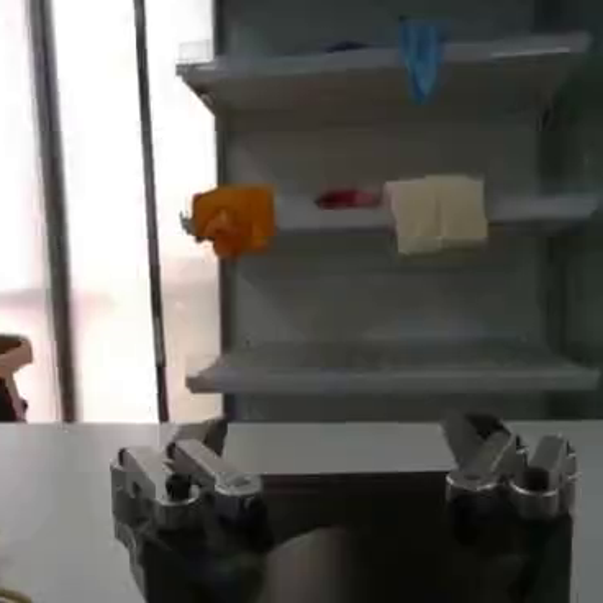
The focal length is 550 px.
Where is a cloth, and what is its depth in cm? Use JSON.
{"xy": [438, 202], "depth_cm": 114.0}
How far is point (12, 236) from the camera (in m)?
1.94
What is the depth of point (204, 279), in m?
1.80
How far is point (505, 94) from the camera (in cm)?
136.6
